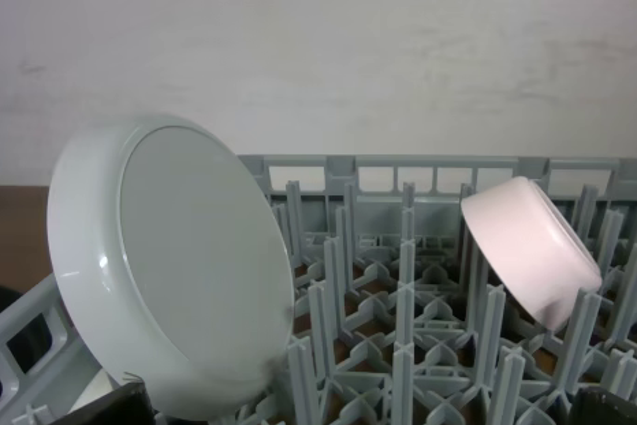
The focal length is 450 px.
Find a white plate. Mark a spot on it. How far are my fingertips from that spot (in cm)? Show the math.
Where the fingertips would meet: at (361, 407), depth ≈ 9.5 cm
White plate: at (170, 254), depth ≈ 21.9 cm
Forward = object depth − fingertip depth = 21.9 − 9.5 = 12.4 cm
Right of the fingertips ≈ -9.5 cm
Down from the fingertips ≈ -3.0 cm
Total distance = √(forward² + right² + down²) = √(12.4² + (-9.5)² + (-3.0)²) = 15.9 cm
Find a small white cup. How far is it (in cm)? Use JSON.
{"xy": [535, 252], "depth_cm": 29.1}
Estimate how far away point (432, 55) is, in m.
0.535
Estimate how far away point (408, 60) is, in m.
0.541
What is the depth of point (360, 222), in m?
0.475
